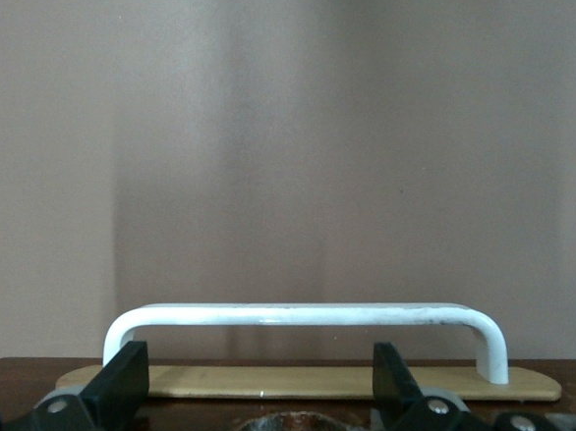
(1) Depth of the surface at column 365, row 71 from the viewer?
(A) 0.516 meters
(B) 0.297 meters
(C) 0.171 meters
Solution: (B) 0.297 meters
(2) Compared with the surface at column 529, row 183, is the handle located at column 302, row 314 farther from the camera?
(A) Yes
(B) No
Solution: (B) No
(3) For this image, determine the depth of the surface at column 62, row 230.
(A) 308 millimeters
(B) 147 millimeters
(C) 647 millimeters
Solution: (A) 308 millimeters
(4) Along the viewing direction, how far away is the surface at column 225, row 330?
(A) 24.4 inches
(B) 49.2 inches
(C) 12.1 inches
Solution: (C) 12.1 inches
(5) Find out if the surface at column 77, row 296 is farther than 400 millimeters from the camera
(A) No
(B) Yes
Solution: (A) No
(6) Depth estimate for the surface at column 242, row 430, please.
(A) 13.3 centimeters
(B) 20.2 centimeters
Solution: (A) 13.3 centimeters
